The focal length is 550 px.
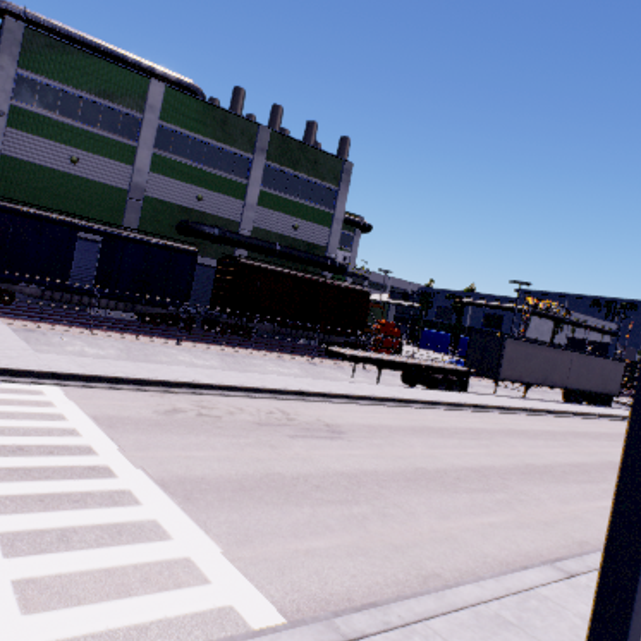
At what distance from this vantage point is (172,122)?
34.7 metres

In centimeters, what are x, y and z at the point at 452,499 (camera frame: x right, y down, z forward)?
(257, 347, 1083)

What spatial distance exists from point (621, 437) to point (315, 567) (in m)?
23.6

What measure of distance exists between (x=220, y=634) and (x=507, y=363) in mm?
31343

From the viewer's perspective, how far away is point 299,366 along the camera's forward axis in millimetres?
28995

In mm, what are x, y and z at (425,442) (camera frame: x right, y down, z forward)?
(2967, 3461, 15772)

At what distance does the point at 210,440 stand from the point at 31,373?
18.3 feet

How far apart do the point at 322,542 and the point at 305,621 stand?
2.12 meters

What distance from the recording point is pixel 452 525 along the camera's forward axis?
9.36 meters

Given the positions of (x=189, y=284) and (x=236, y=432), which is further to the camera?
(x=189, y=284)

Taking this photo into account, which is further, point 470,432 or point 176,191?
point 176,191

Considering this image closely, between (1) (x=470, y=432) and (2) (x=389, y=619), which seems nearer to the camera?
(2) (x=389, y=619)

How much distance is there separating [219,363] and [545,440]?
14.0m

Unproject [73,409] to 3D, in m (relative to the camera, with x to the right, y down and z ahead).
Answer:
(-5.36, 1.93, 11.84)

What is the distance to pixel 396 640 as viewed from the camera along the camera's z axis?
515cm

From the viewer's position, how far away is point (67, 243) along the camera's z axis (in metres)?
27.2

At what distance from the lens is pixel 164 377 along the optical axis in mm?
16472

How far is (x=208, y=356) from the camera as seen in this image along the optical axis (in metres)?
25.9

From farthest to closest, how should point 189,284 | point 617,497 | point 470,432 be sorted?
point 189,284, point 470,432, point 617,497

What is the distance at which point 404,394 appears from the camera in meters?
23.8

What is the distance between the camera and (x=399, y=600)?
20.6ft

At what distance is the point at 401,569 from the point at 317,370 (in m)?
22.1

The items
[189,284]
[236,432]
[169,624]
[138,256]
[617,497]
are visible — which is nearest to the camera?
[617,497]
